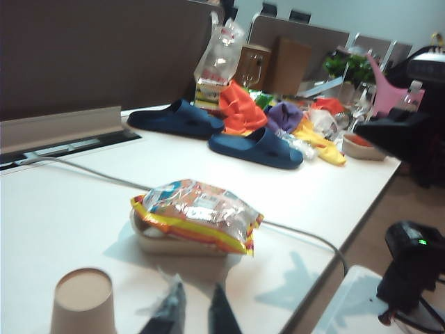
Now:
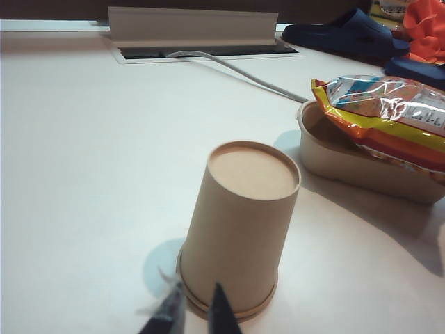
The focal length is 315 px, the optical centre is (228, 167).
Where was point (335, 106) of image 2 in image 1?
[150, 211]
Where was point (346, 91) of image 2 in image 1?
[157, 199]
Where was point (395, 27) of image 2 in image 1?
[214, 107]
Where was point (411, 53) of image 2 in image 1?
[227, 128]
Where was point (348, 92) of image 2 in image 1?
[158, 199]
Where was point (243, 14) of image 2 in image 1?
[88, 112]
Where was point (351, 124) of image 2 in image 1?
[160, 224]
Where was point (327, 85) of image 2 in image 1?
[143, 198]
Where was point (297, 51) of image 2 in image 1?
[140, 137]
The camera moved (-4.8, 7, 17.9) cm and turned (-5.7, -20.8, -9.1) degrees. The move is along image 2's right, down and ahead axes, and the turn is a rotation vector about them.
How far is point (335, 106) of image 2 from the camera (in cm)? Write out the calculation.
Match in image 1: (150, 211)
Lens distortion: small
With the camera's turn undone = (150, 211) rotated by (5.7, 20.8, 9.1) degrees = (263, 175)
Shift in x = 263 - 335 = -72 px
Pixels from centre = 263 - 228 = 35 px
Depth = (focal length * move right - pixels from centre * move ahead) / shift = (315 * (-4.8) - 35 * 17.9) / (-72) = (-1512 - 626.5) / (-72) = -2138.5 / (-72) = 29.7 cm
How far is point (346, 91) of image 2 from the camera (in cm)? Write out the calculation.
Match in image 1: (157, 199)
Lens distortion: small
With the camera's turn undone = (157, 199) rotated by (5.7, 20.8, 9.1) degrees = (271, 165)
Shift in x = 271 - 346 = -75 px
Pixels from centre = 271 - 228 = 43 px
Depth = (focal length * move right - pixels from centre * move ahead) / shift = (315 * (-4.8) - 43 * 17.9) / (-75) = (-1512 - 769.7) / (-75) = -2281.7 / (-75) = 30.4 cm
